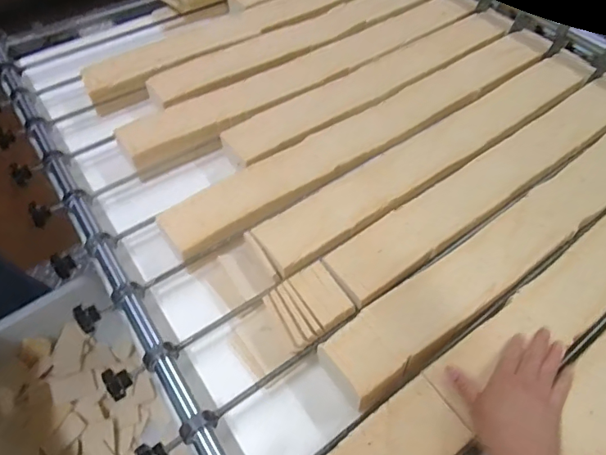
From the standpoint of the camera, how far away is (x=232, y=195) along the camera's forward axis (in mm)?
650

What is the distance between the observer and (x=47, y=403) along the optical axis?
923mm

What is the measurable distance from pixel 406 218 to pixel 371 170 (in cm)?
10.0

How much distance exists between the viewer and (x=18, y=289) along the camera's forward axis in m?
1.011

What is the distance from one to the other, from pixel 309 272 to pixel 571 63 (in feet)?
2.028

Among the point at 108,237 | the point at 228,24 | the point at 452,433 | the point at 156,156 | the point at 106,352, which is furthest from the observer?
the point at 106,352

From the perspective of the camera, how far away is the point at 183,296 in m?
0.618

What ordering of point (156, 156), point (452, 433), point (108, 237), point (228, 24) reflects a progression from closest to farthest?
point (452, 433) → point (108, 237) → point (156, 156) → point (228, 24)

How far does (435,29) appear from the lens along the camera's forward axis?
902 mm

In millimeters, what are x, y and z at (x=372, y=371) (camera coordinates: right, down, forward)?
(74, 154, 505)

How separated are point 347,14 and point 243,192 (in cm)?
49.8

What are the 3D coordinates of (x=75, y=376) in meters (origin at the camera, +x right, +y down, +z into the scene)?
(-0.467, 0.307, 0.971)

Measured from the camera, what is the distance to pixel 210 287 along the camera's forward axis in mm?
623

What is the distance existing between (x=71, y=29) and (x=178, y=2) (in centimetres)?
24.2

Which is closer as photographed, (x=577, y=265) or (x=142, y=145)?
(x=577, y=265)

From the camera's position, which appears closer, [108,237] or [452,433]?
[452,433]

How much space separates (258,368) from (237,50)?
585 millimetres

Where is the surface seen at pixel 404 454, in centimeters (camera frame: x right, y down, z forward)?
(9.7, 21.6, 45.0)

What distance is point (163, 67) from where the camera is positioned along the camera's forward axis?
2.736 feet

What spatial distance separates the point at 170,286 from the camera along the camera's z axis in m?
0.624

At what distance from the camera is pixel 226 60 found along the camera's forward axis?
84.3 cm

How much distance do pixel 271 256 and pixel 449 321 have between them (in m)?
0.224

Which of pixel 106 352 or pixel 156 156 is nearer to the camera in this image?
pixel 156 156
